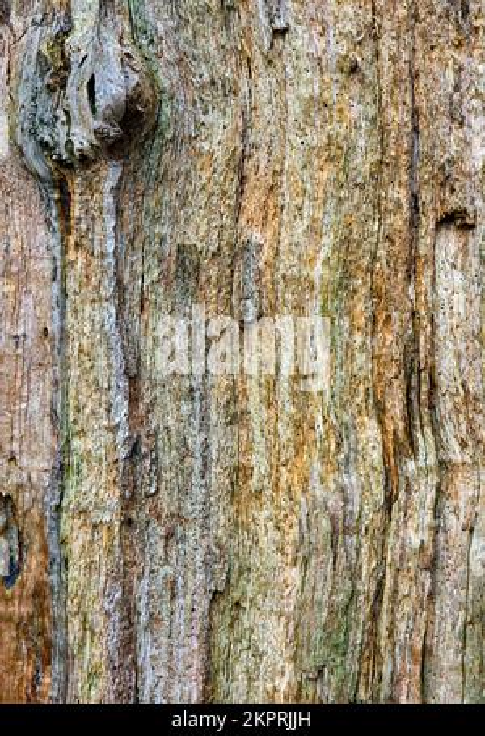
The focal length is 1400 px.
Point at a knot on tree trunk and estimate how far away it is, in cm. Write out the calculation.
Pixel: (81, 94)
Endpoints: (47, 177), (107, 16)
Span in the image = sqrt((107 - 47)**2 + (177 - 16)**2) = 172 px
Physical span ~ 16.0 cm
Depth = focal length * physical span / span in the image = 1400 * 16.0 / 172 = 130.2 cm
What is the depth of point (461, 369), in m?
1.353
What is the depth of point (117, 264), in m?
1.331
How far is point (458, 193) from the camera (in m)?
1.355
